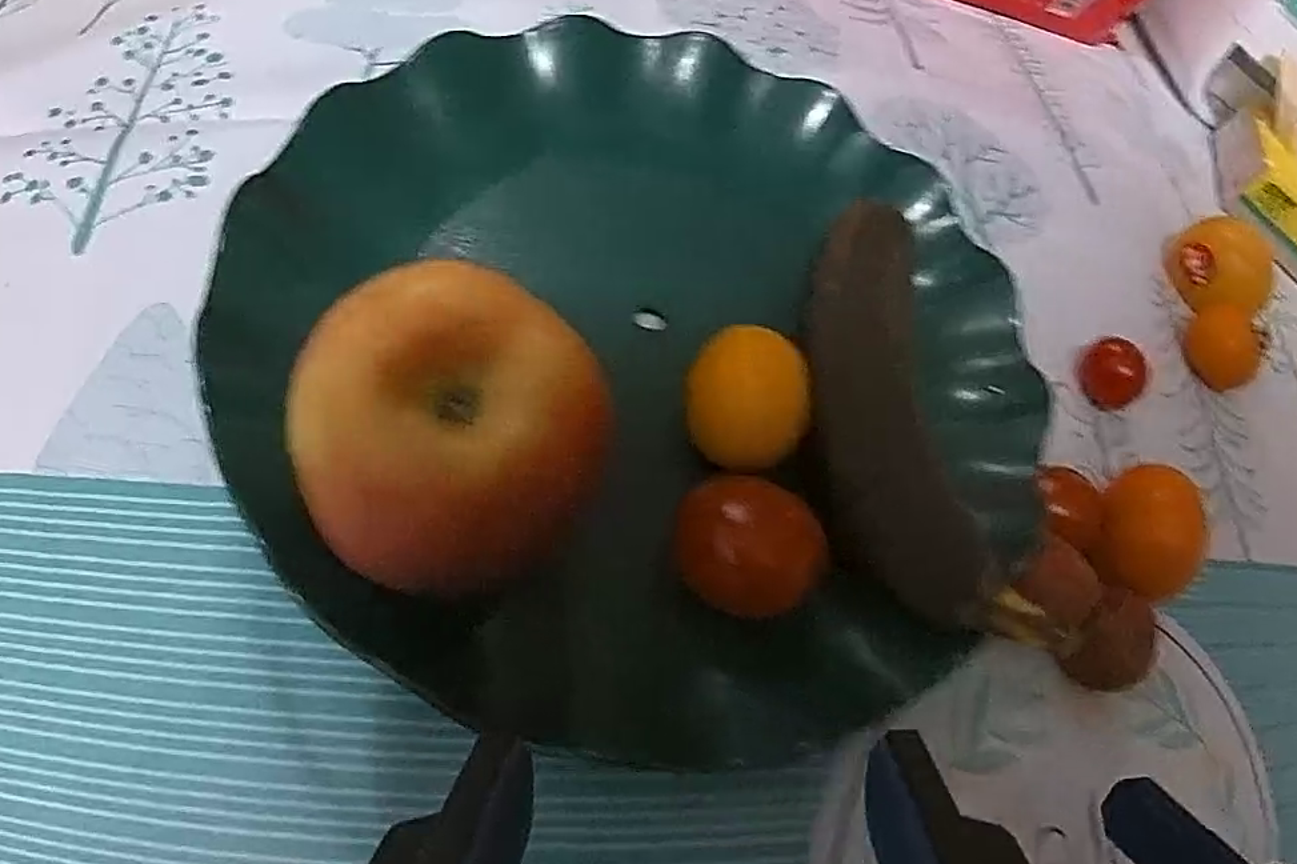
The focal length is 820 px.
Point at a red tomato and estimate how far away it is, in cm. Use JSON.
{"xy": [751, 546], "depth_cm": 18.6}
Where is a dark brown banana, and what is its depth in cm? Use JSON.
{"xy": [888, 423], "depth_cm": 20.1}
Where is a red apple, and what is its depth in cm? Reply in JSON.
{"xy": [448, 430], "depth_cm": 14.5}
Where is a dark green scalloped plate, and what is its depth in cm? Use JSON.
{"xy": [588, 96], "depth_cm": 24.4}
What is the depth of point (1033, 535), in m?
0.21
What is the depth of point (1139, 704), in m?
0.24
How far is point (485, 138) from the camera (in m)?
0.23
